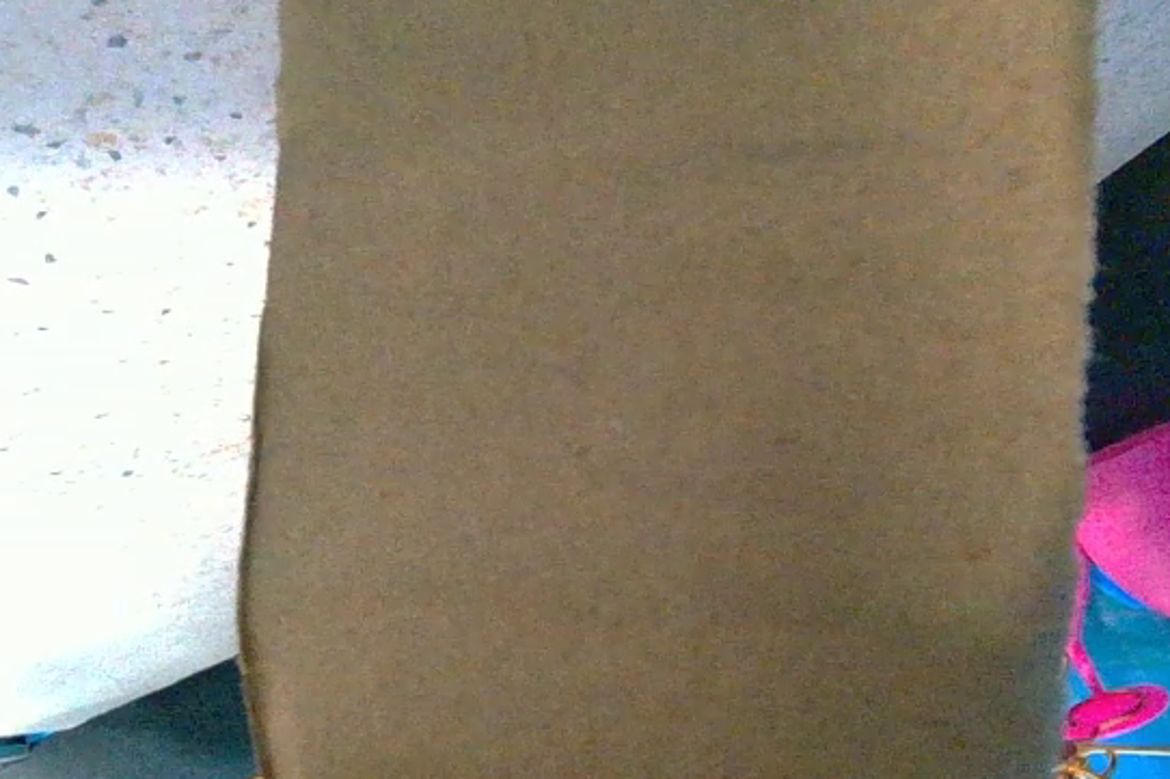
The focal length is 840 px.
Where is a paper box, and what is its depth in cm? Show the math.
Pixel: (663, 458)
Opposite edges: (253, 479), (1082, 479)
Apparent size = 1082 - 253 = 829 px
Real size ≈ 5.6 cm
Distance from the camera = focal length * real size / apparent size = 840 * 5.6 / 829 = 5.7 cm
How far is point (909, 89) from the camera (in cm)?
5.1
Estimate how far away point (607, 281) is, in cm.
5.6
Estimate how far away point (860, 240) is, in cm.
5.2
